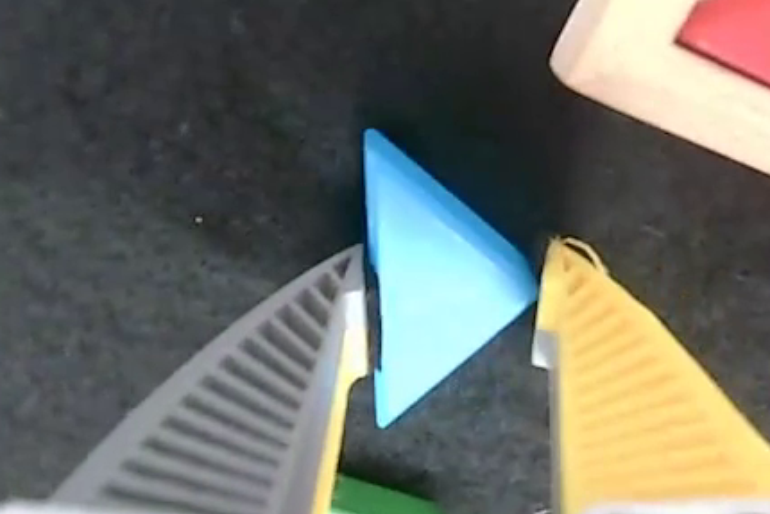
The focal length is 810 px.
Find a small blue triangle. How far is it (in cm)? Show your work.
Location: (453, 282)
Edge pixels: (378, 278), (530, 271)
Apparent span = sqrt((530 - 378)^2 + (278 - 271)^2) = 152 px
True span ≈ 2.1 cm
Depth = focal length * true span / apparent span = 810 * 2.1 / 152 = 11.2 cm
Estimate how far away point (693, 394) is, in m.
0.09
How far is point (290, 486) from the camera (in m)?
0.08
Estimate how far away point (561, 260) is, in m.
0.11
